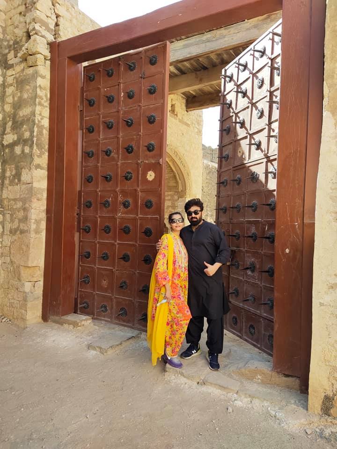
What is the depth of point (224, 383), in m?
2.807
